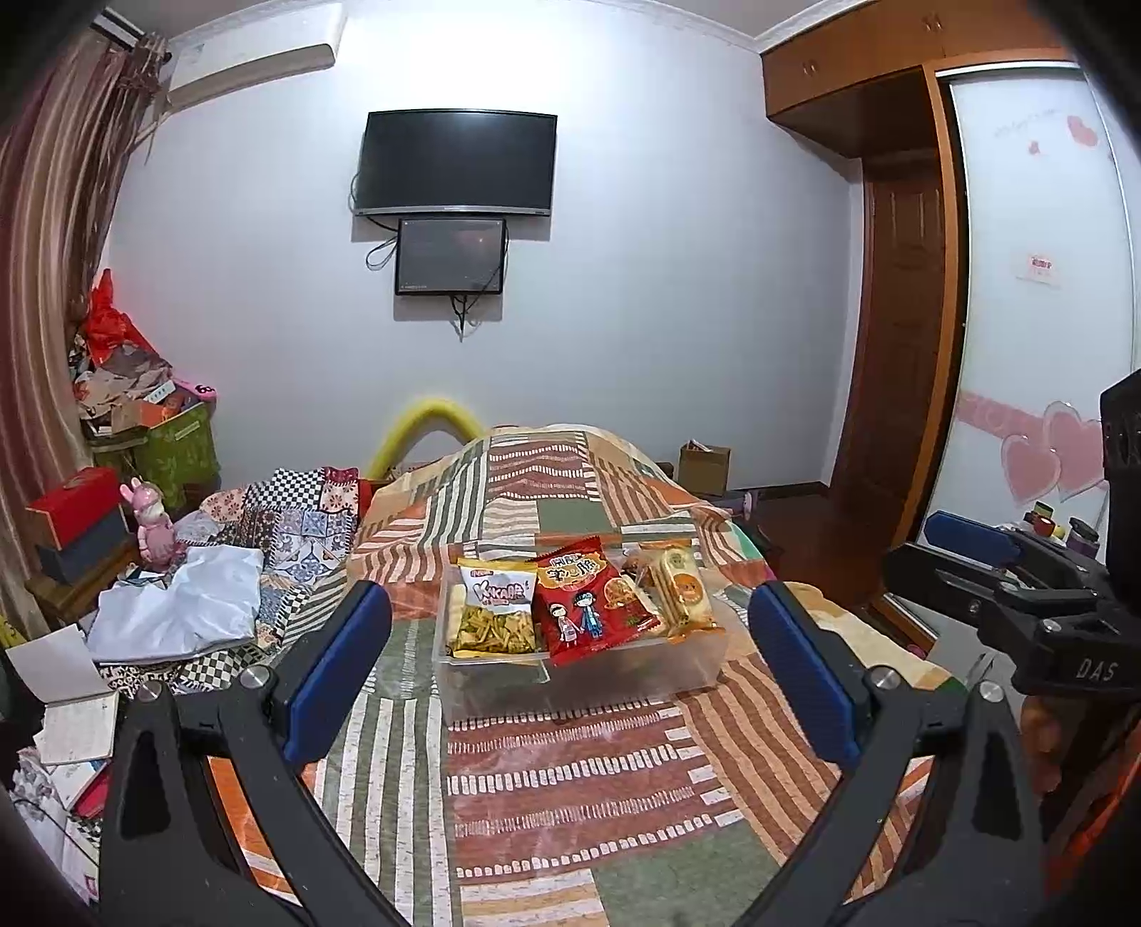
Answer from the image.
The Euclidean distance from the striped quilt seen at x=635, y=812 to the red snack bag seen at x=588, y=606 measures 16.8 cm.
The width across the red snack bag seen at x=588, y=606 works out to 8.2 cm.
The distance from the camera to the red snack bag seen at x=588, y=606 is 33.2 cm.
